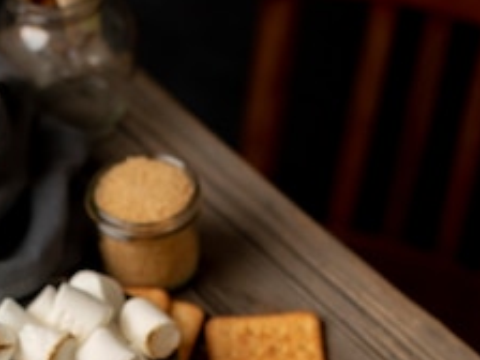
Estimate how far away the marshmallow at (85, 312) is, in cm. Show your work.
Edge pixels: (55, 293), (111, 323)
True span: about 5.0 cm
Apparent span = sqrt((111 - 55)^2 + (323 - 293)^2) = 64 px
Focal length: about 1450 px
Depth = focal length * true span / apparent span = 1450 * 5.0 / 64 = 113.3 cm
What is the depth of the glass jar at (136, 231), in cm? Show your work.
Edge pixels: (143, 155), (143, 287)
True span: about 11.6 cm
Apparent span = 287 - 155 = 132 px
Depth = focal length * true span / apparent span = 1450 * 11.6 / 132 = 127.4 cm
